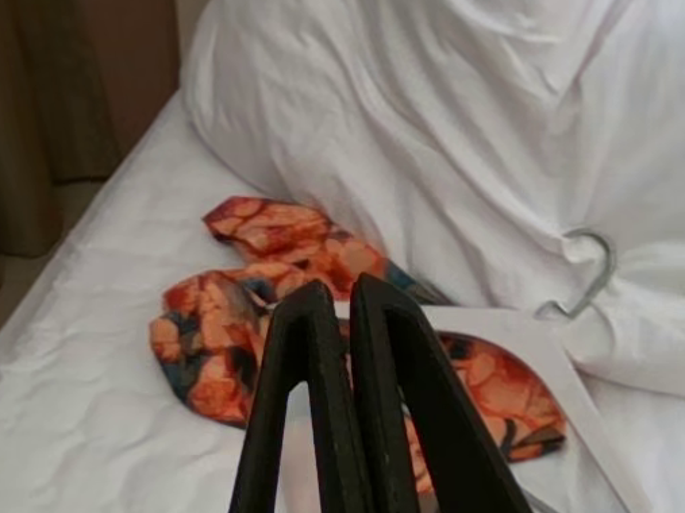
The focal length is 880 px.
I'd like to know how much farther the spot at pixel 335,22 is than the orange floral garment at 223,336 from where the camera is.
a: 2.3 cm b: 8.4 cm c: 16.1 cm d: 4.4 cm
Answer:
c: 16.1 cm
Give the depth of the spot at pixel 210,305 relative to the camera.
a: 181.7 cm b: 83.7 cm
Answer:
b: 83.7 cm
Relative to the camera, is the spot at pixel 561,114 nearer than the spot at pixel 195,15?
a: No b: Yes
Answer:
b: Yes
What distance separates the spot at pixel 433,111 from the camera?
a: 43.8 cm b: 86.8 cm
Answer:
b: 86.8 cm
